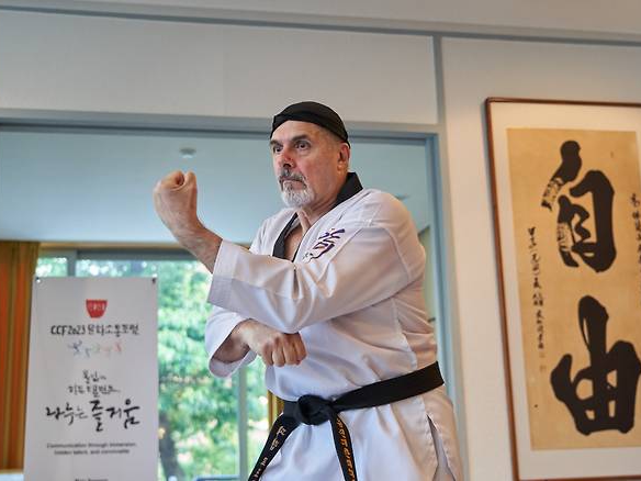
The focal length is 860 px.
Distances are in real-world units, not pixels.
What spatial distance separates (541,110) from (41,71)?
1.88m

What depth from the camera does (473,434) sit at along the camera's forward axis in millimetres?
3076

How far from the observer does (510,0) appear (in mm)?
3173

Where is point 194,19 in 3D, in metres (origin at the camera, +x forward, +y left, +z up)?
(3.16, 0.46, 0.82)

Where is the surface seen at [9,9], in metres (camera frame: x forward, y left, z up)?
(3.03, 1.10, 0.82)

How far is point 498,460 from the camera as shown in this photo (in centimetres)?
307

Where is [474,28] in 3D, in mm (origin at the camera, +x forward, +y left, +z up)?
(3346, -600, 826)

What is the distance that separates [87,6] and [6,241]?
4.21m

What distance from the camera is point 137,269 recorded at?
7160 mm

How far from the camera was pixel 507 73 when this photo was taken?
3.38 meters

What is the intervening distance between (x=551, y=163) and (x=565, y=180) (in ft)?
0.28

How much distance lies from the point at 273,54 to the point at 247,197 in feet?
8.10

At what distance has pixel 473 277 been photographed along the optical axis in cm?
318

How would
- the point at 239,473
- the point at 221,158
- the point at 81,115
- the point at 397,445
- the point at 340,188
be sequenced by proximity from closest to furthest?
the point at 397,445, the point at 340,188, the point at 81,115, the point at 221,158, the point at 239,473

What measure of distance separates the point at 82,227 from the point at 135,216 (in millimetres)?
534

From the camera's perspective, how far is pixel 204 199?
566 cm

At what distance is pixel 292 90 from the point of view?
125 inches

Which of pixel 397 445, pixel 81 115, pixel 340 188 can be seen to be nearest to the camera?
pixel 397 445

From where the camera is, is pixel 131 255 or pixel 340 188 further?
pixel 131 255

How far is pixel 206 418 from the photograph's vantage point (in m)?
7.15

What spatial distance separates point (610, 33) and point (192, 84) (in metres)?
1.69

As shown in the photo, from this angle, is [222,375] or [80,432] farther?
[80,432]
